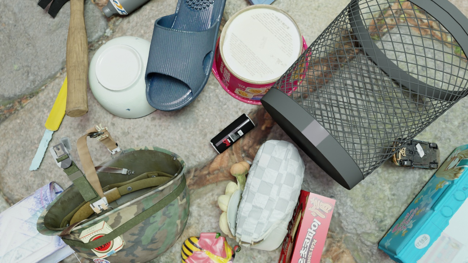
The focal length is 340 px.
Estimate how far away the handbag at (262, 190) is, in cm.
54.1
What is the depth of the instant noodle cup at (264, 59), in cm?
58.6
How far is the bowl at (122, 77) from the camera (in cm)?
60.2
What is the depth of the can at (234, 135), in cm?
59.4
